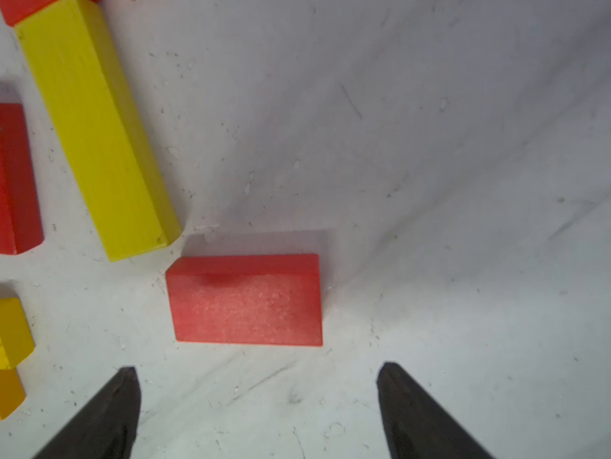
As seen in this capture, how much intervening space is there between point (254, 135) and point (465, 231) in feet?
0.278

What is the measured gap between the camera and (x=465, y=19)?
0.105 m

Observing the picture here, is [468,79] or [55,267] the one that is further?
[55,267]

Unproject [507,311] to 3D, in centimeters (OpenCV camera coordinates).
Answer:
(7.5, 2.8, 13.5)

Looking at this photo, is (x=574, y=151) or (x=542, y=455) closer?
(x=574, y=151)

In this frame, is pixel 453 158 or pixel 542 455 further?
pixel 542 455

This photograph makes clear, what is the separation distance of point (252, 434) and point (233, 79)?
0.505 feet

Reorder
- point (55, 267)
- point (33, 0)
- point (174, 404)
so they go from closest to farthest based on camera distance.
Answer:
point (33, 0) < point (55, 267) < point (174, 404)

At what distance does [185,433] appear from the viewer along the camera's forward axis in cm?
16.2

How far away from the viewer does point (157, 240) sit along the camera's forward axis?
0.115 m

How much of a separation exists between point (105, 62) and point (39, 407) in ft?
0.599

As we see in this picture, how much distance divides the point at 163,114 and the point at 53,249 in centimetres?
8.5

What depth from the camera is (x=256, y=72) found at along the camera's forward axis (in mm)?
110

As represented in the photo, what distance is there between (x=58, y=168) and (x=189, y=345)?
3.80 inches

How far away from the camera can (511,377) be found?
0.469ft

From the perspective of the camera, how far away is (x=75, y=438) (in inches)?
2.50

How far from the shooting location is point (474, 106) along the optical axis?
0.370 ft

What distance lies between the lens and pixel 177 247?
131mm

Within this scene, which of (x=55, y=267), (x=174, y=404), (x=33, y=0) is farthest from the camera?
(x=174, y=404)

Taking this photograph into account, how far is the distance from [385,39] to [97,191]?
0.117 metres

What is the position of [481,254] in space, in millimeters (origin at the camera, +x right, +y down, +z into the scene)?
(63, 8, 128)

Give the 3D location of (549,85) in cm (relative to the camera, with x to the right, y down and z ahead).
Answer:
(7.7, -4.4, 11.1)

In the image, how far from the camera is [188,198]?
0.408 feet
